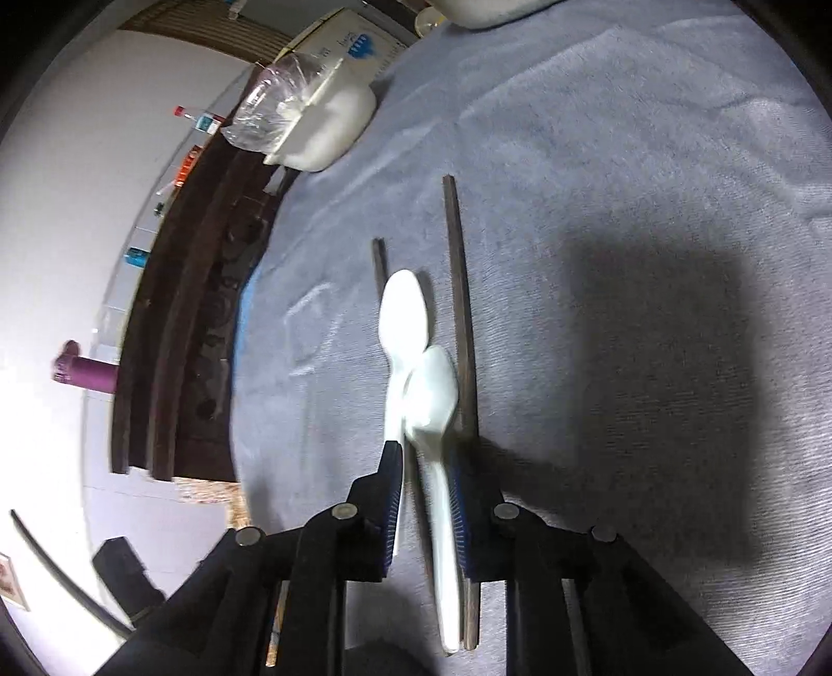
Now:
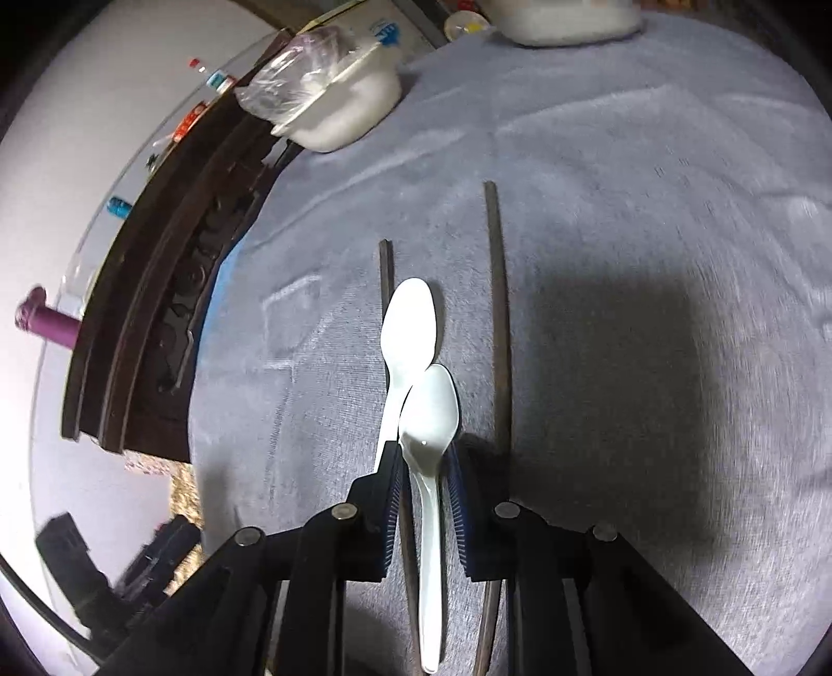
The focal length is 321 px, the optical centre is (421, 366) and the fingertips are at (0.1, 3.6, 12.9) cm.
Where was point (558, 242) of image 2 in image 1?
[523, 204]
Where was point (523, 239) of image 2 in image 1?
[493, 209]
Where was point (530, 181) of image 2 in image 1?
[493, 155]
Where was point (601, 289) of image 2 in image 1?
[567, 239]
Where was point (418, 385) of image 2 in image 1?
[418, 367]
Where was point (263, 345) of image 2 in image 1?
[287, 356]
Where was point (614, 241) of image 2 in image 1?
[575, 190]
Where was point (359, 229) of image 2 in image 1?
[356, 234]
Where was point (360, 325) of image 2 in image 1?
[365, 319]
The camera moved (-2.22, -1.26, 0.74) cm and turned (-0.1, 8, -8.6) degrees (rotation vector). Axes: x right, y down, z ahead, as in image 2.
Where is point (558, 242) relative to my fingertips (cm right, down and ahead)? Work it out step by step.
Same point in image 1: (523, 204)
Lens distortion: significant, but it mostly cancels in the depth
Corrected for the turn = (523, 204) rotated by (0.1, -8, 8.6) degrees = (498, 223)
Disparity in x = 498 - 558 = -60 px
Pixels from centre = 498 - 421 = 77 px
Depth = (focal length * move right - pixels from centre * move ahead) / disparity = (321 * (-2.22) - 77 * 0.74) / (-60) = (-712.62 - 56.98) / (-60) = -769.6 / (-60) = 12.8 cm
Right of the camera: about 6.2 cm
Down from the camera: about -5.7 cm
Offset = (right, down, depth) - fingertips = (6.2, -5.7, 12.8) - (0.1, 3.6, 12.9) = (6.1, -9.3, -0.1) cm
Between the fingers? no
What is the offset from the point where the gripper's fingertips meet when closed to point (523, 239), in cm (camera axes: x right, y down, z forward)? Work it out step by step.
Same point in image 1: (493, 209)
Lens distortion: significant, but it mostly cancels in the depth
Corrected for the turn = (493, 209) rotated by (0.1, -8, 8.6) degrees = (469, 221)
Disparity in x = 469 - 523 = -54 px
Pixels from centre = 469 - 421 = 48 px
Depth = (focal length * move right - pixels from centre * move ahead) / disparity = (321 * (-2.22) - 48 * 0.74) / (-54) = (-712.62 - 35.52) / (-54) = -748.14 / (-54) = 13.9 cm
Right of the camera: about 4.9 cm
Down from the camera: about -6.1 cm
Offset = (right, down, depth) - fingertips = (4.9, -6.1, 13.9) - (0.1, 3.6, 12.9) = (4.8, -9.7, 1.0) cm
Between the fingers? no
